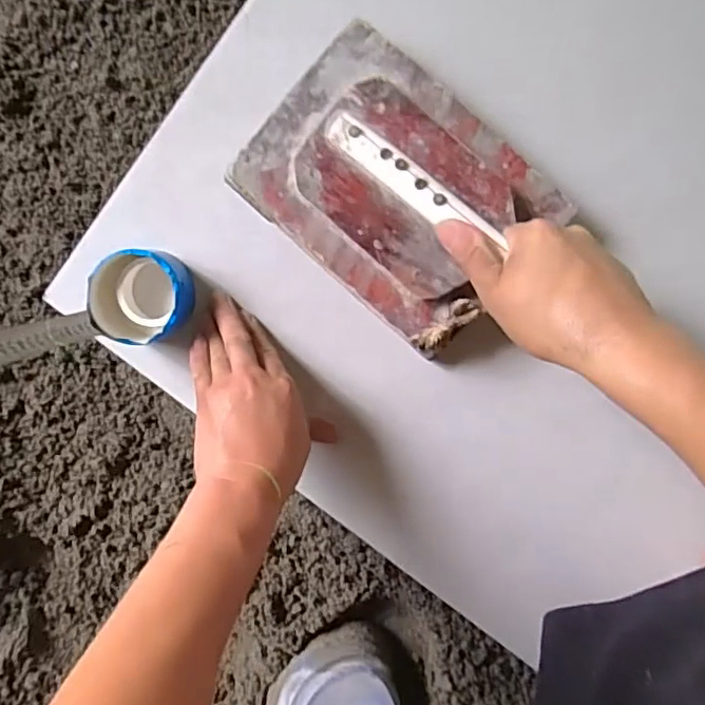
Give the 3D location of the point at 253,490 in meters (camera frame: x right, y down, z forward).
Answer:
(-0.064, 0.088, 0.392)

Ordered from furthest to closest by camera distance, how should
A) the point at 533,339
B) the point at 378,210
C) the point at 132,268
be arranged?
the point at 132,268
the point at 378,210
the point at 533,339

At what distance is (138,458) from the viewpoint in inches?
20.30

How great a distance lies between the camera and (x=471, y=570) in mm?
536

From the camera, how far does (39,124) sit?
473 mm

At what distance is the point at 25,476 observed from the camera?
0.516 meters

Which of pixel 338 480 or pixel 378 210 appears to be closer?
pixel 378 210

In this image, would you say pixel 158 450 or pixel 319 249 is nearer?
pixel 319 249

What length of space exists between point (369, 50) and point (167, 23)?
0.175 m

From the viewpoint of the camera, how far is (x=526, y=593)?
541 millimetres

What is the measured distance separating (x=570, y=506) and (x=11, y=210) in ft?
1.778

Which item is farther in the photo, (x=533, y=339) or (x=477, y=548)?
(x=477, y=548)

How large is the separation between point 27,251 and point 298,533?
0.334m

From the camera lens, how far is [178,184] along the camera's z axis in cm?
47.6

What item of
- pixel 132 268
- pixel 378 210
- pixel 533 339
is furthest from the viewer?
pixel 132 268

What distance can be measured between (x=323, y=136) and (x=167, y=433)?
28.2 centimetres

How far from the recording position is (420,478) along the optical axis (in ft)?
1.686

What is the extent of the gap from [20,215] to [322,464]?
33.0 cm

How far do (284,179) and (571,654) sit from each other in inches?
16.27

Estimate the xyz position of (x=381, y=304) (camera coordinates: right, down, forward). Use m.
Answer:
(0.022, -0.037, 0.452)

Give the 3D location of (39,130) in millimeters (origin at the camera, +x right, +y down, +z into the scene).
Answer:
(-262, -186, 474)

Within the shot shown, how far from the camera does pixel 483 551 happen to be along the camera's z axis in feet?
1.764

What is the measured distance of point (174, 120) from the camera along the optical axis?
0.468 metres
